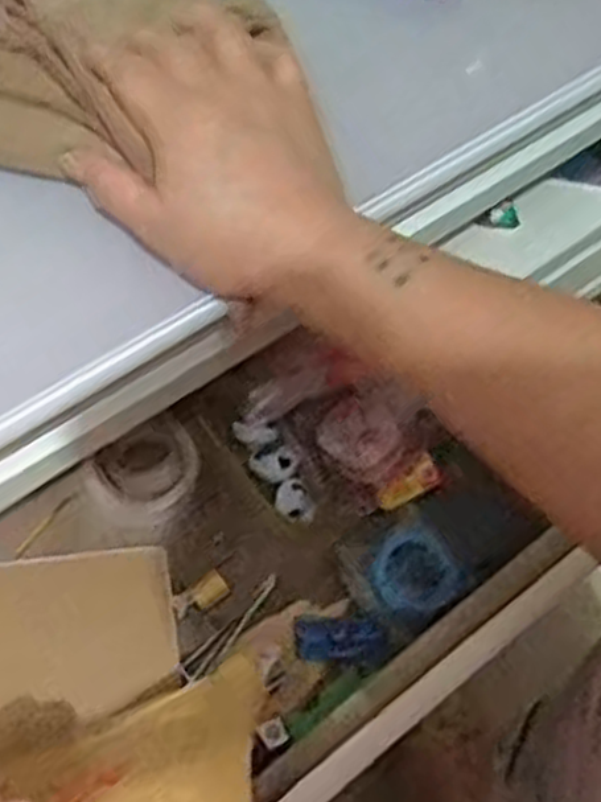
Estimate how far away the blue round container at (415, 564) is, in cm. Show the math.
Edges: (367, 570), (462, 570)
Actual size ≈ 5.2 cm
Size in the image = 462 - 367 = 95 px
Focal length ≈ 1000 px
Depth = focal length · actual size / size in the image = 1000 · 5.2 / 95 = 54.7 cm
